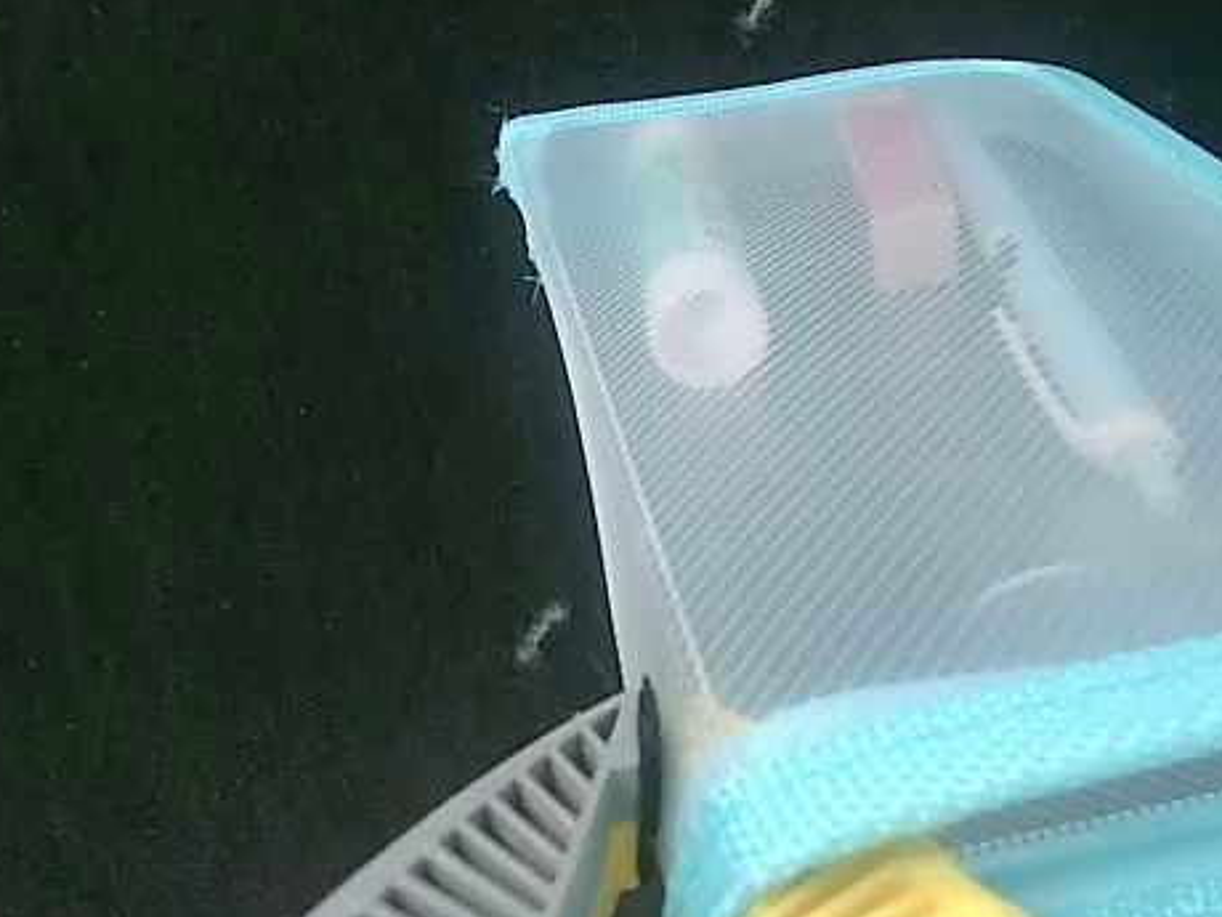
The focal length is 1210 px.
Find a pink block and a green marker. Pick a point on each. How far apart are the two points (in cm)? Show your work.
Pink block: at (893, 195), depth: about 25.4 cm
Green marker: at (694, 301), depth: about 22.6 cm
Gap in the image plane: about 4.9 cm
Depth gap = 25.4 - 22.6 = 2.8 cm
Straight-line distance = sqrt(gap in the image plane^2 + depth gap^2) = sqrt(4.9^2 + 2.8^2) = 5.6 cm
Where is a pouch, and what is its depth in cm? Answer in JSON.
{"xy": [1024, 461], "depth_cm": 20.0}
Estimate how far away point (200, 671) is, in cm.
27.4
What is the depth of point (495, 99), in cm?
28.4
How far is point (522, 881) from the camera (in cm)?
9.9
